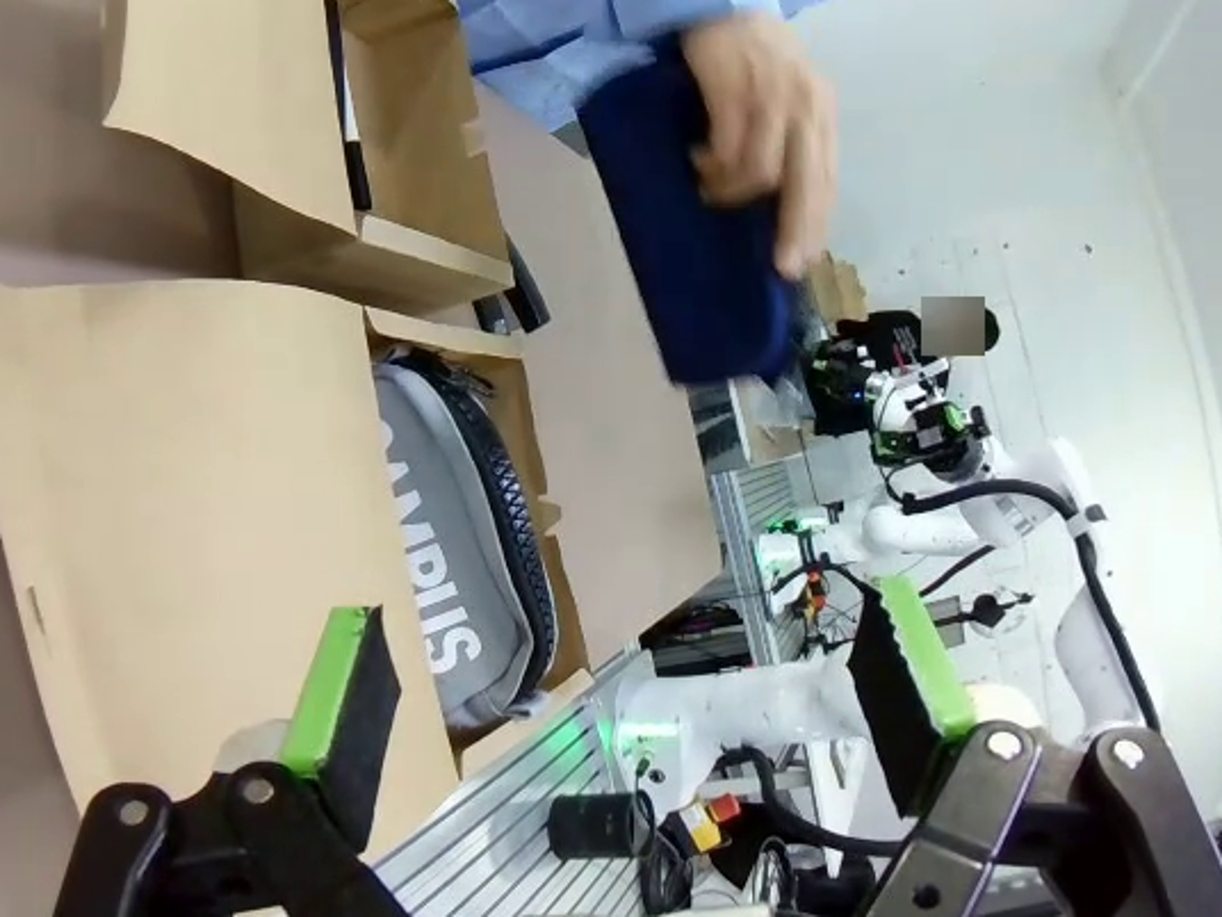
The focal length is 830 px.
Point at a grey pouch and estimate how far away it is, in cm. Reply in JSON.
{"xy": [479, 580], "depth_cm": 44.8}
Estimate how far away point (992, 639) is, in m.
3.023
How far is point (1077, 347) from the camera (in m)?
2.903
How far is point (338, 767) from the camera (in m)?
0.105
